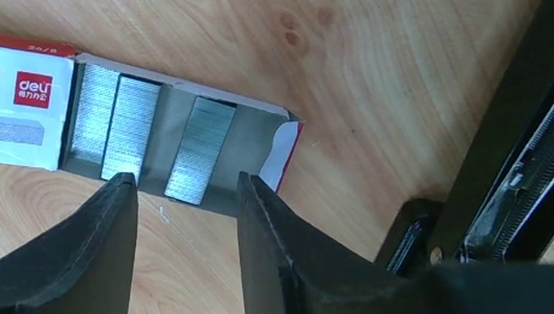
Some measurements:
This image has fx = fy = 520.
What's the camera depth reading for point 60,47?
Answer: 14.4 cm
For this image, determine the depth of point 70,190.
Answer: 17.3 cm
What is the Euclidean distance between point 41,134 and point 538,225?
Answer: 14.2 cm
what's the real distance point 70,190 to point 60,47
Answer: 5.4 cm
Which is nearer to the camera, would you say: point 140,277 or point 41,134?
Answer: point 41,134
